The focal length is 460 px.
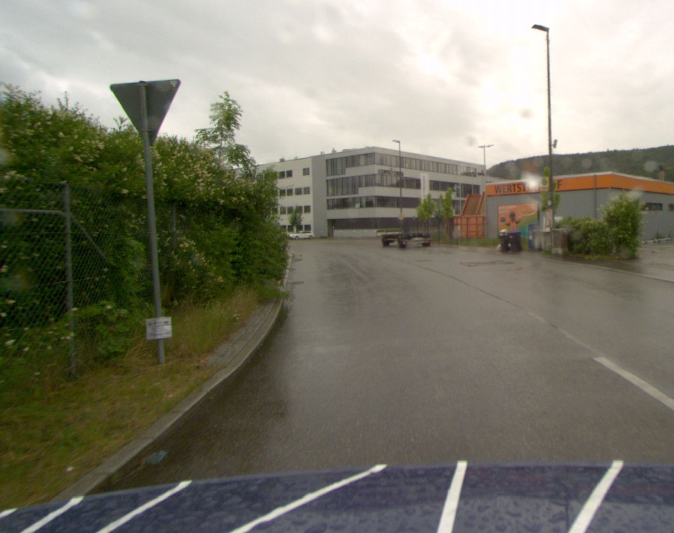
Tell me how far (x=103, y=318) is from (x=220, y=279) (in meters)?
3.02

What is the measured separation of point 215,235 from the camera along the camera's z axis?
11.1 m

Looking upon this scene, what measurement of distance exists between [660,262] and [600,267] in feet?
7.99

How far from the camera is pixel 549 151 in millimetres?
18587

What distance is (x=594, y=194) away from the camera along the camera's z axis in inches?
1056

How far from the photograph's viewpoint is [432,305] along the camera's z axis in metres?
9.86

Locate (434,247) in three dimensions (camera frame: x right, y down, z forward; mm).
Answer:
(7228, -1350, 33000)

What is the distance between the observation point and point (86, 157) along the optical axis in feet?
19.3

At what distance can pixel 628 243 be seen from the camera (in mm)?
14994

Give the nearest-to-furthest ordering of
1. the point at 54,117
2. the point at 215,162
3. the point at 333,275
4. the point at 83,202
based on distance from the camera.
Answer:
1. the point at 83,202
2. the point at 54,117
3. the point at 215,162
4. the point at 333,275

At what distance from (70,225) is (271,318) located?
4.66m

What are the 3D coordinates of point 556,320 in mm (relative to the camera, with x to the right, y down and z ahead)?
(3730, 956, 7265)

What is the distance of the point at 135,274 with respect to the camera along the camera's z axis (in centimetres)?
663

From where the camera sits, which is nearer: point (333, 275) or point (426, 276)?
point (426, 276)

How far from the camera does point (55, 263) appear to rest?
18.7ft

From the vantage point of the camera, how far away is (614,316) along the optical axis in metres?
7.03

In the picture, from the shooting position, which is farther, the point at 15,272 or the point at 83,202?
the point at 83,202

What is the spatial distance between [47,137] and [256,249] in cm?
503

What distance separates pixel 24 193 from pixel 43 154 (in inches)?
39.6

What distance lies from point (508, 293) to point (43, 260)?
836cm

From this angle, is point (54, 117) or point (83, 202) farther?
point (54, 117)

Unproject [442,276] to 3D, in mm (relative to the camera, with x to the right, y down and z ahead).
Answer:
(3594, 345, 15175)

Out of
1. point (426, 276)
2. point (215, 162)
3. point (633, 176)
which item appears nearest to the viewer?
point (215, 162)
